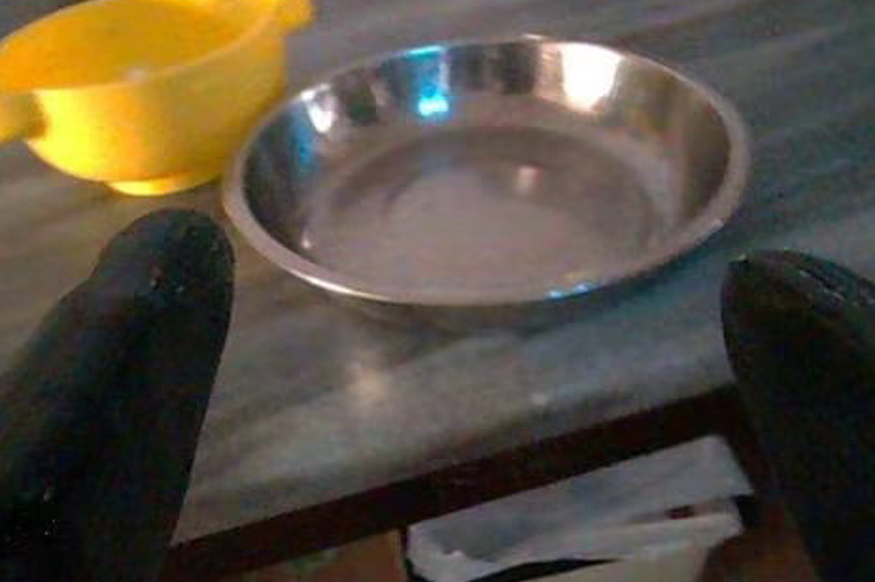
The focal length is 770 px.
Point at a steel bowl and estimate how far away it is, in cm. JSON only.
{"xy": [507, 180], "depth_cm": 27.0}
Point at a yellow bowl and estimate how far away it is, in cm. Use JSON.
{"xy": [133, 89], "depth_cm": 24.4}
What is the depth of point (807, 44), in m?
0.341
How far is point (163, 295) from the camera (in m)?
0.077
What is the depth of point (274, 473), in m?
0.183
